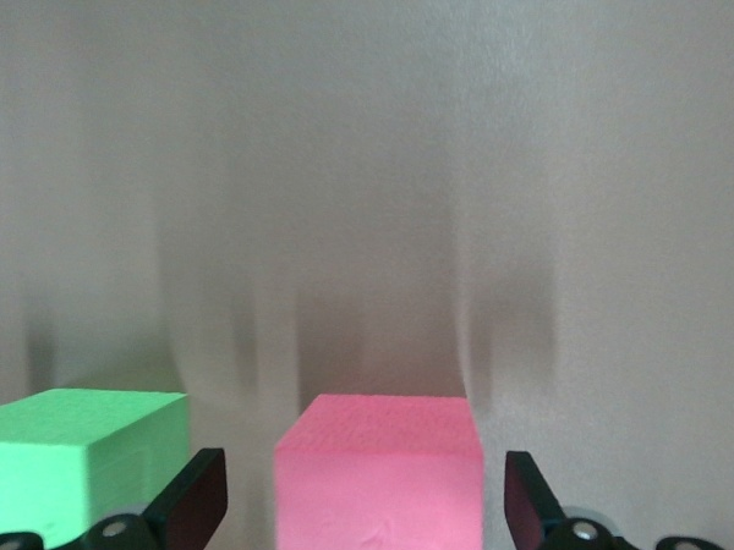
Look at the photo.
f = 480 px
Relative to where the hand is now, is the green block at [89, 458] left or right?
left
Which side of the fingers is the pink block at [376, 490] on, and how far over (cm)? Digits only. Positive means left.
-0.5
I'd like to know the vertical offset, gripper frame, from my fingers' line to the green block at [89, 458]. Report lengths in cm. Digits only. Count down as positive.
-1.5
